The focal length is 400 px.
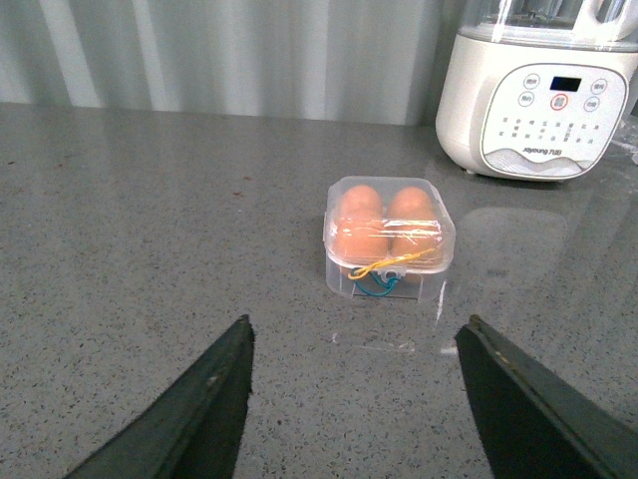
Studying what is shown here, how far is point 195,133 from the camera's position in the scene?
0.649 metres

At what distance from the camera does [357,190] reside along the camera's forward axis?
1.118 feet

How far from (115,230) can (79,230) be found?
0.110 feet

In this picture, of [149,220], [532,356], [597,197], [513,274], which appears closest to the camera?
[532,356]

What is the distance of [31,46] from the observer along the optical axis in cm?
69.7

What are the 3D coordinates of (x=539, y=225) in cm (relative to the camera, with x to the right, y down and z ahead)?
(24.2, -2.3, 43.2)

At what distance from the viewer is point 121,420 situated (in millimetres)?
216

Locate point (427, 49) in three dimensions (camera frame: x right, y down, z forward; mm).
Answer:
(187, -336, 676)

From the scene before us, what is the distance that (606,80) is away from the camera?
430 mm

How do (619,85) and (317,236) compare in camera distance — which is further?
(619,85)

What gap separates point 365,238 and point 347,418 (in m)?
0.123

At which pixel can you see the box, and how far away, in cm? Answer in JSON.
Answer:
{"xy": [389, 240], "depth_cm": 29.7}

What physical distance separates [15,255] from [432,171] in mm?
481

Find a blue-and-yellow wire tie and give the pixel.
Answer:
(377, 274)

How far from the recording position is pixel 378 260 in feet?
0.953

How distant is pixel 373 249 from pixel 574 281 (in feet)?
0.637

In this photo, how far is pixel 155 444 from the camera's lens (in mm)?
61

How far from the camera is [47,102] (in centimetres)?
74.9

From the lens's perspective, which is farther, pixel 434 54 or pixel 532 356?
pixel 434 54
